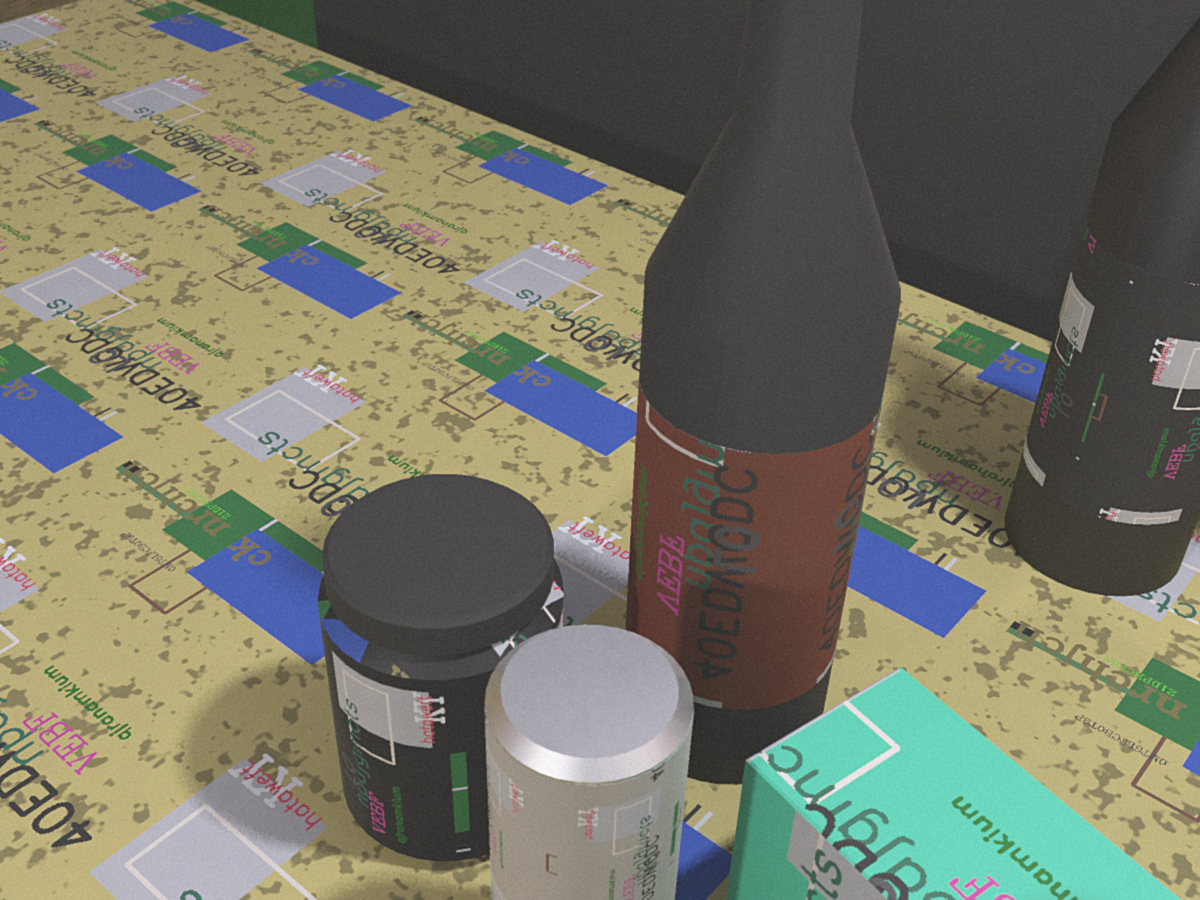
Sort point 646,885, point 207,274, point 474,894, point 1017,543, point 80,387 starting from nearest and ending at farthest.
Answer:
point 646,885, point 474,894, point 1017,543, point 80,387, point 207,274

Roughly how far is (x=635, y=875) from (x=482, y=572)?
10.1 cm

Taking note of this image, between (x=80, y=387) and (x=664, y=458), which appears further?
(x=80, y=387)

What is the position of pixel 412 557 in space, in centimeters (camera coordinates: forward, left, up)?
(41.0, 5.7, -3.2)

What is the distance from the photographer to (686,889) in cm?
45.2

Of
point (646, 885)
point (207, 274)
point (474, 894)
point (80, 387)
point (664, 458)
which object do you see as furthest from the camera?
point (207, 274)

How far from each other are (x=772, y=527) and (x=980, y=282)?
23.39 inches

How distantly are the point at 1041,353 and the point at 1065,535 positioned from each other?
0.596ft

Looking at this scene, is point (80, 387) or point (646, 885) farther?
point (80, 387)

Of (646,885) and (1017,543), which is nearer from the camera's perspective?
(646,885)

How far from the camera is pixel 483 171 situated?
86.9cm

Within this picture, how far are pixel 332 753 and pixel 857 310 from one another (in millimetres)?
253

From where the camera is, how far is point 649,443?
16.58 inches

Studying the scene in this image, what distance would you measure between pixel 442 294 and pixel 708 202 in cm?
39.1

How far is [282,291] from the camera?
29.40 inches

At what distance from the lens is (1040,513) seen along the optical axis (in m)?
0.57

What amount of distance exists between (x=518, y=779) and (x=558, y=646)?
3.7 cm

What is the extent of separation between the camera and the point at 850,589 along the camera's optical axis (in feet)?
1.87

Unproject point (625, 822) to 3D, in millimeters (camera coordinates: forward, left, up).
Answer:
(337, -6, -92)

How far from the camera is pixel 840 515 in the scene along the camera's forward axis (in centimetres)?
42.3

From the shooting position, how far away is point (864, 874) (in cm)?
36.4

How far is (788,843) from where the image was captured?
0.39m

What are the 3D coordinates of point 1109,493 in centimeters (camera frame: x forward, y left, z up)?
(54.1, -20.3, -1.7)
